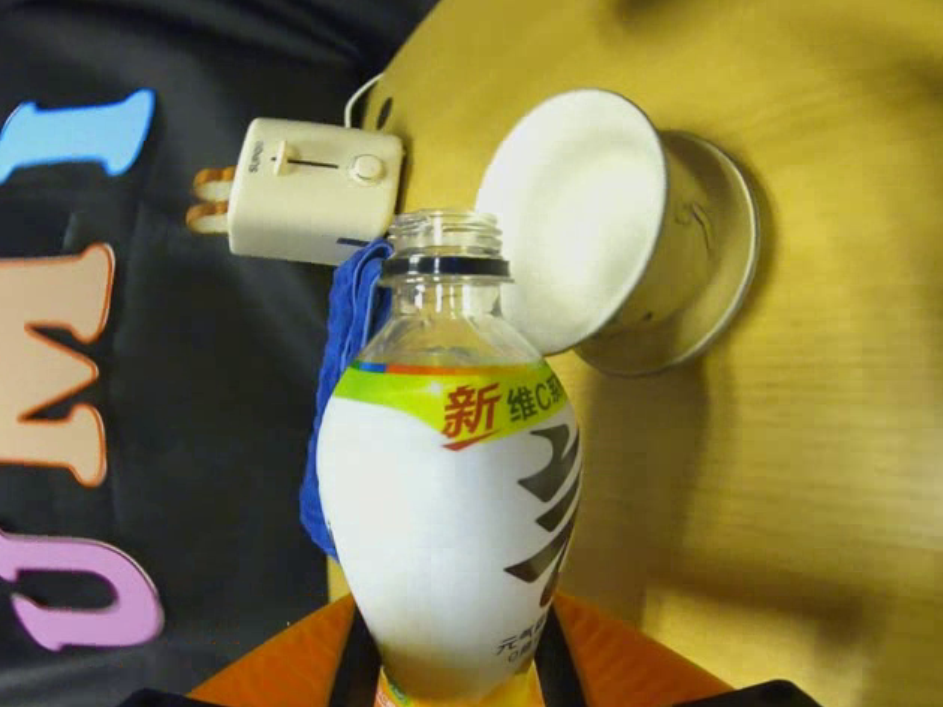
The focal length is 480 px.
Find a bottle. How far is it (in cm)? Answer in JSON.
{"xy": [451, 432], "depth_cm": 8.3}
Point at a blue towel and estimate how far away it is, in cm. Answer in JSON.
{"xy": [358, 300], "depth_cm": 43.8}
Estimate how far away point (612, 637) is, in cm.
10.3
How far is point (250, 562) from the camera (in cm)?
62.5
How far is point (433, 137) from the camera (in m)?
0.365
